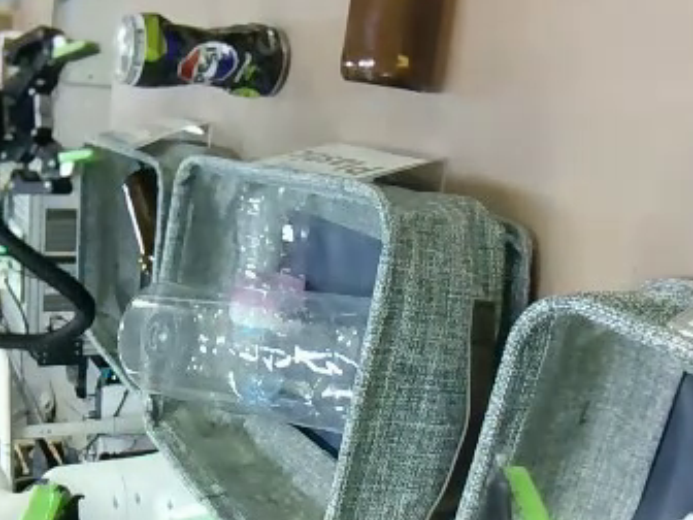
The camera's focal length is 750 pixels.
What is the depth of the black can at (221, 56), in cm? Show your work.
Actual span ≈ 13.6 cm
Endpoints: (118, 47), (289, 63)
Span in the image = √((289 - 118)² + (63 - 47)²) = 172 px
Depth = focal length × actual span / span in the image = 750 × 13.6 / 172 = 59.3 cm
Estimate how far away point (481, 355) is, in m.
0.353
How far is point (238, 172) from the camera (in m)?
0.493
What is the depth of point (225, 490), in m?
0.491
